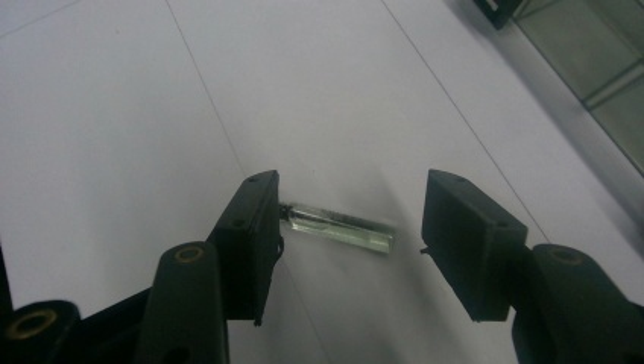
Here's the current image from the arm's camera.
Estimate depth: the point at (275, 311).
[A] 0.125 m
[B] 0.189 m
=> A
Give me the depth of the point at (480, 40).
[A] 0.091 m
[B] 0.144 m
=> B
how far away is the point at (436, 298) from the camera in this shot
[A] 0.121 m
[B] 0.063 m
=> A
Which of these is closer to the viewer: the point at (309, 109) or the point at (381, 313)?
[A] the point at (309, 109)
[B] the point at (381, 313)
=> B
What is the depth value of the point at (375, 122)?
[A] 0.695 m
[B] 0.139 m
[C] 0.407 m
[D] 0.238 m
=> B
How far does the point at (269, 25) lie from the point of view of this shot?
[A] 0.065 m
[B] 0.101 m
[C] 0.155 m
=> C
